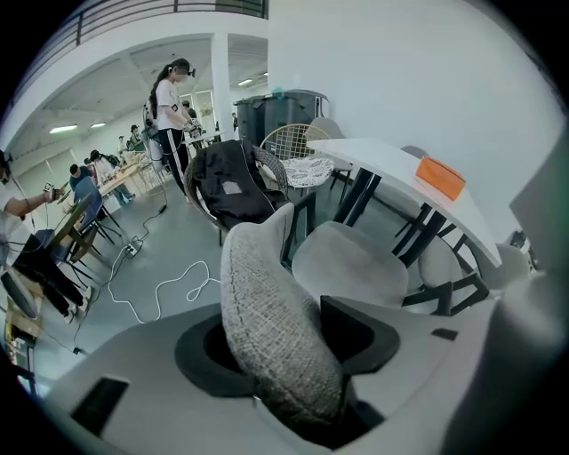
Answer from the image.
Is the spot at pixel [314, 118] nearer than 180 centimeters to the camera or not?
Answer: yes
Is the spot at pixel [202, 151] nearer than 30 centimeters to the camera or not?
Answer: no
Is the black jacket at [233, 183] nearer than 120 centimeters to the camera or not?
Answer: yes
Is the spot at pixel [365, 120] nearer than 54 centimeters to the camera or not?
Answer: no
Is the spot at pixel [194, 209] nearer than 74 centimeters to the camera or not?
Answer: no
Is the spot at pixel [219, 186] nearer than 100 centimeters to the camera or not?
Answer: yes
